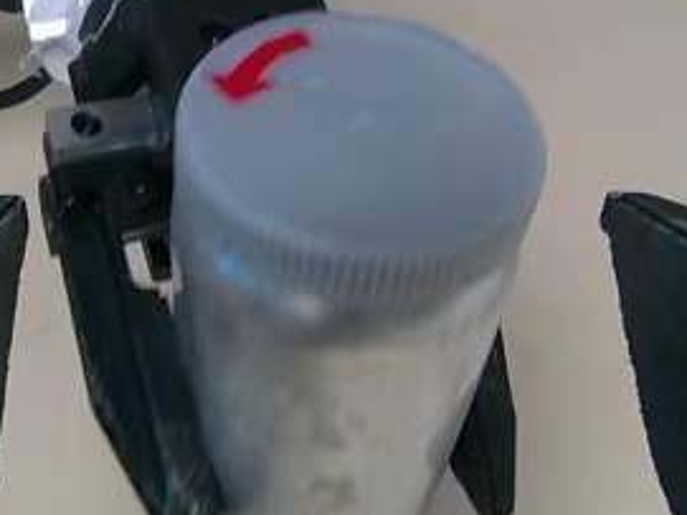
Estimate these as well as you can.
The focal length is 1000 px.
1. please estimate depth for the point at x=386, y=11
About 50.8 cm from the camera.
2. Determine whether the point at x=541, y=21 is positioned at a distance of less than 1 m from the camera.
Yes.
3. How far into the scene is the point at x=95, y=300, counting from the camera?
Looks like 17.5 cm.
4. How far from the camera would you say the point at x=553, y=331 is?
37.8 cm from the camera.
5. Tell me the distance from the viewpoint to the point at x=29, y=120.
That's 43.9 cm.
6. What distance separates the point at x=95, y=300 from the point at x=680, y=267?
Around 10.4 cm, point to point.
